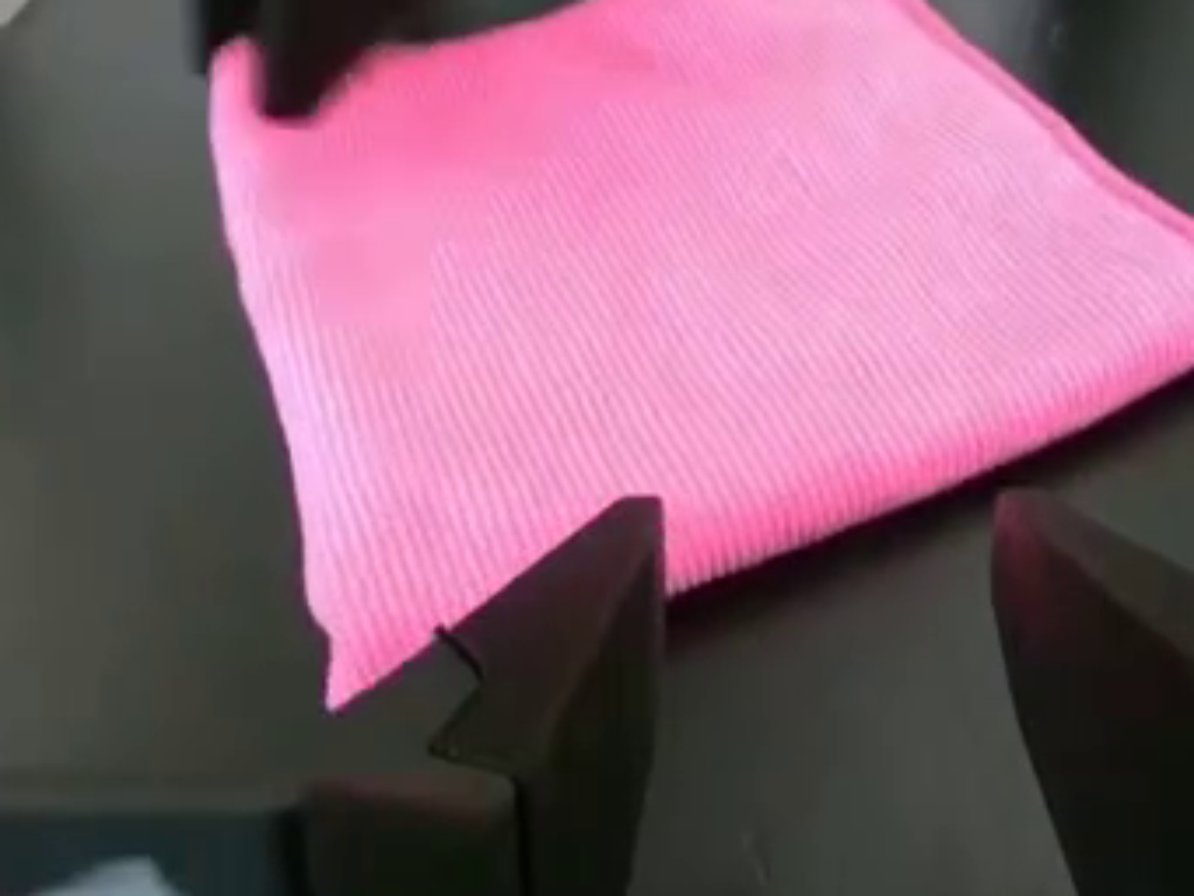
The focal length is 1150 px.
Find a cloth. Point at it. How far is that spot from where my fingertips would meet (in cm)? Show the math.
Where the fingertips would meet: pixel (830, 539), depth ≈ 10.9 cm
Cloth: pixel (684, 246), depth ≈ 22.1 cm
Forward = object depth - fingertip depth = 22.1 - 10.9 = 11.2 cm
Right of the fingertips ≈ -1.7 cm
Down from the fingertips ≈ -3.7 cm
Distance = √(forward² + right² + down²) = √(11.2² + (-1.7)² + (-3.7)²) = 11.9 cm
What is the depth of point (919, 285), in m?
0.206
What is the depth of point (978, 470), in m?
0.182
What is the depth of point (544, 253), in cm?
22.3
